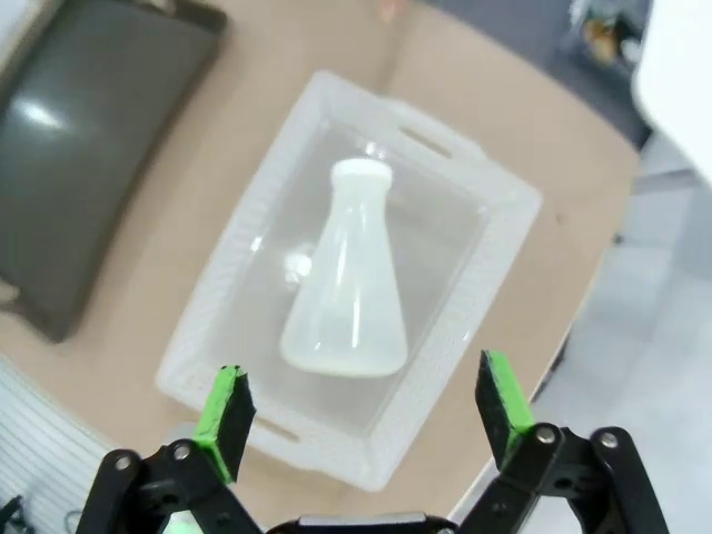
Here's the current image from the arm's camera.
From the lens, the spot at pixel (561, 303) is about 39.4 cm away.
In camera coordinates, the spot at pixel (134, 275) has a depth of 36.5 cm.
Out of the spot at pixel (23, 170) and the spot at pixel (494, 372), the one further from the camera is the spot at pixel (23, 170).
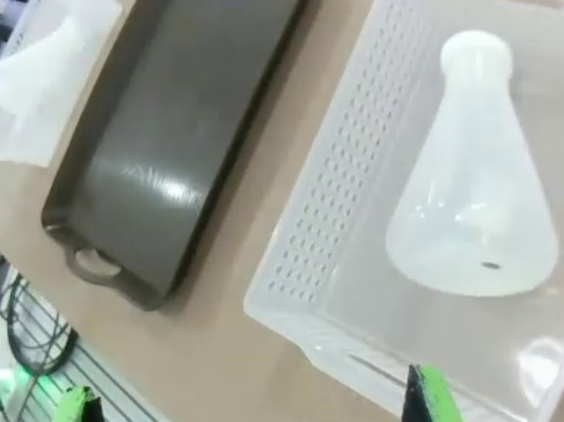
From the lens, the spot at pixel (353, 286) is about 40.5 cm away.
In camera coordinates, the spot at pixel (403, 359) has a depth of 36.6 cm.
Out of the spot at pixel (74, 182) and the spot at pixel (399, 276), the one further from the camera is the spot at pixel (74, 182).
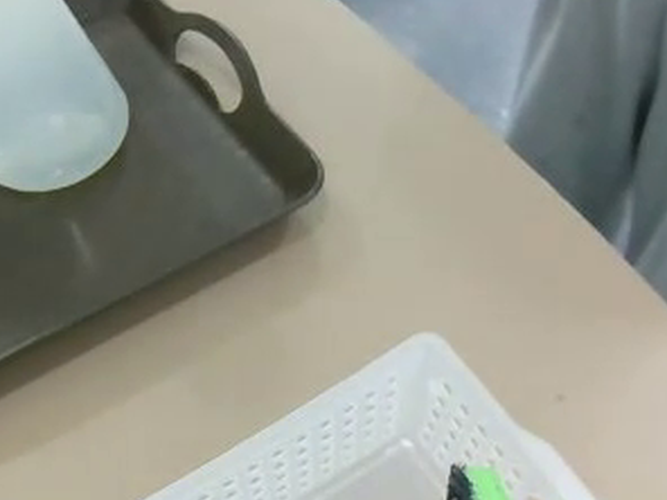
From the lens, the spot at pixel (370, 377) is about 33.6 cm away.
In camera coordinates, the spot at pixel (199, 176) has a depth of 48.9 cm.
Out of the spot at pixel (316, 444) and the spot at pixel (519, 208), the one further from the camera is the spot at pixel (519, 208).
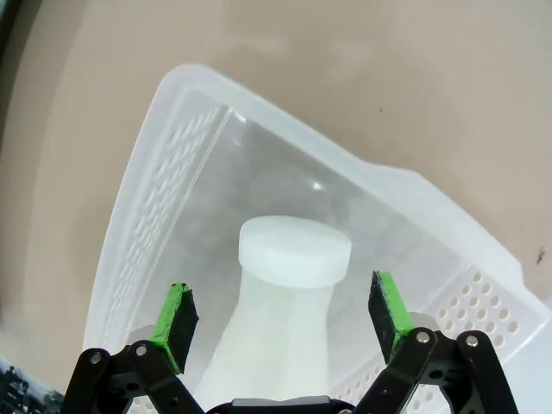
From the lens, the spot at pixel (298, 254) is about 12.3 cm away.
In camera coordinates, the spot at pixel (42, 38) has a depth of 11.9 cm.
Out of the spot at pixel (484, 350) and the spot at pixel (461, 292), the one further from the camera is the spot at pixel (461, 292).
